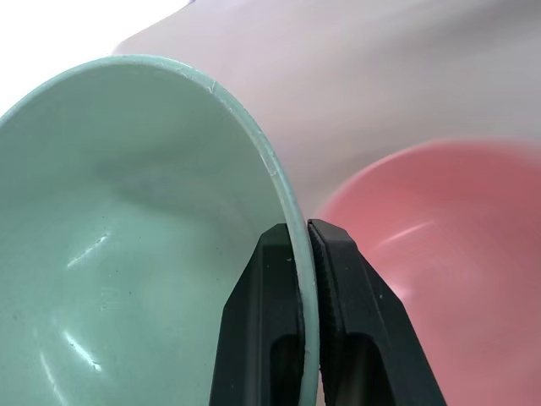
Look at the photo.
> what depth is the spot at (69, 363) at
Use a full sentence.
Along the camera's viewing axis, the spot at (69, 363) is 13.5 centimetres out.
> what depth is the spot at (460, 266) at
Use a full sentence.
Along the camera's viewing axis, the spot at (460, 266) is 18.7 centimetres out.
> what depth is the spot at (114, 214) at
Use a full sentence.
Along the camera's viewing axis, the spot at (114, 214) is 13.8 centimetres out.
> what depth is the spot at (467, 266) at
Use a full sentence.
Along the camera's viewing axis, the spot at (467, 266) is 18.6 centimetres out.
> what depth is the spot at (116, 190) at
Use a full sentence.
Along the camera's viewing axis, the spot at (116, 190) is 13.6 centimetres out.
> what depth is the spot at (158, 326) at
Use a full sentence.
Along the camera's viewing axis, the spot at (158, 326) is 12.8 centimetres out.
